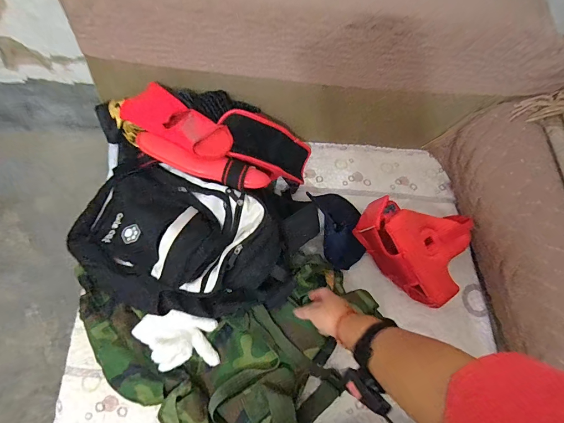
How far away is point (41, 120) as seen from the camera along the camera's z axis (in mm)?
1359

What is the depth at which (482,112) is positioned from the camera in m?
0.945

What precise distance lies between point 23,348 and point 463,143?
157.8cm

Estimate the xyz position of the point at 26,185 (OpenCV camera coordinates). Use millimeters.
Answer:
(-1022, -103, 1332)

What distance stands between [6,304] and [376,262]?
50.83 inches

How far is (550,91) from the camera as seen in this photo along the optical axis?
0.929m

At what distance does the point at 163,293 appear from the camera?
2.292ft

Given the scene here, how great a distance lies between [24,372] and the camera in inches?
44.27

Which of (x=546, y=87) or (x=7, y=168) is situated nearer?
(x=546, y=87)

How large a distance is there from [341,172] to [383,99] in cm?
27.9

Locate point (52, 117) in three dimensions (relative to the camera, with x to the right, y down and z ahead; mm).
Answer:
(-929, -380, 1348)

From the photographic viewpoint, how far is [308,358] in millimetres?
732

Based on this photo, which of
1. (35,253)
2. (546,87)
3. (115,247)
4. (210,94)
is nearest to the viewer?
(115,247)

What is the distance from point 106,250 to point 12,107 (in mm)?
1023

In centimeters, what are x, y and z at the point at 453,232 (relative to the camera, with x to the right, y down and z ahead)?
(46.0, 5.6, 89.4)

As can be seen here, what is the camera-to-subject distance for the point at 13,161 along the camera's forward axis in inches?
53.09

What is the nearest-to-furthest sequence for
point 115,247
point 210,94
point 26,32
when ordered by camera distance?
1. point 115,247
2. point 210,94
3. point 26,32

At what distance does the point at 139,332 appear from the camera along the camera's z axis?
71.3 centimetres

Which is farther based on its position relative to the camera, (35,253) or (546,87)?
(35,253)

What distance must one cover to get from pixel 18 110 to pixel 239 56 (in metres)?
1.016

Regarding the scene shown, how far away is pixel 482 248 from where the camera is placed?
91.0 centimetres

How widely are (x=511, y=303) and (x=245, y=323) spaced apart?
64.1 cm

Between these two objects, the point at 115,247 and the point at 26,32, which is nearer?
the point at 115,247
